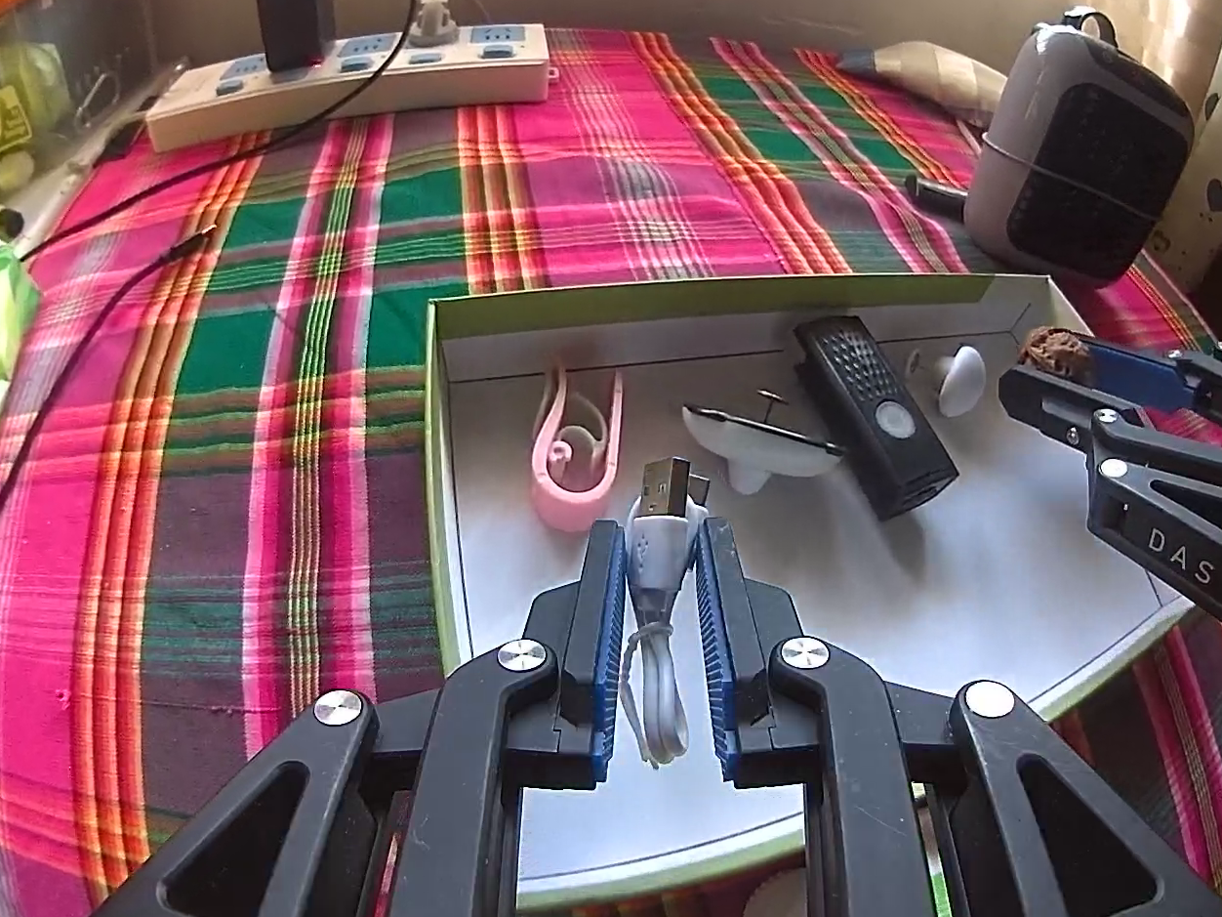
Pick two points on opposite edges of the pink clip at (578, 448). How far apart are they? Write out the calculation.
True size ≈ 2.1 cm
Edges: (533, 443), (616, 453)
Size in pixels = √((616 − 533)² + (453 − 443)²) = 84 px
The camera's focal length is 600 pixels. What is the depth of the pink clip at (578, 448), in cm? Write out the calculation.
Depth = focal length × true size ÷ size in pixels = 600 × 2.1 ÷ 84 = 15.0 cm
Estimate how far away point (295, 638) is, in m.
0.12
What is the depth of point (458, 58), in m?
0.28
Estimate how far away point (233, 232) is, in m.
0.21
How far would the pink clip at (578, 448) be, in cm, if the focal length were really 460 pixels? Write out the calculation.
Depth = focal length × true size ÷ size in pixels = 460 × 2.1 ÷ 84 = 11.5 cm
